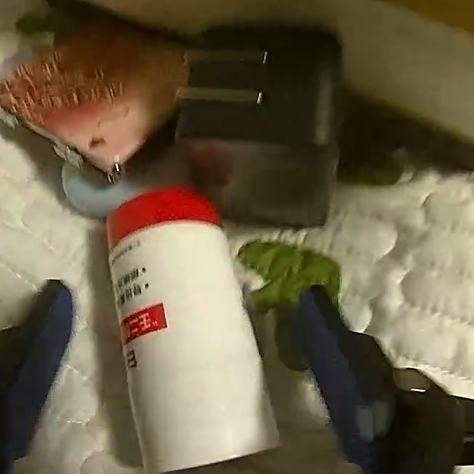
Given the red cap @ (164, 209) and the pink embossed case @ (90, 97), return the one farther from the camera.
the pink embossed case
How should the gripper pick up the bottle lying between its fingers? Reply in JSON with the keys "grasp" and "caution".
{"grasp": "Close the fingers on opposite sides of the bottle's body", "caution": "Squeeze gently so it is not crushed and does not slip"}
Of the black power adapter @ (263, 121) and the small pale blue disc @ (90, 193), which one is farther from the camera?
the small pale blue disc
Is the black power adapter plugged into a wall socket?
No, its metal prongs are out in the open.
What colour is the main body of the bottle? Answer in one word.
White
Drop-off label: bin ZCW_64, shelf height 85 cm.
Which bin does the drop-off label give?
The drop-off label gives bin ZCW_64.
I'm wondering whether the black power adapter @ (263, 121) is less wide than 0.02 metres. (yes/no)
no
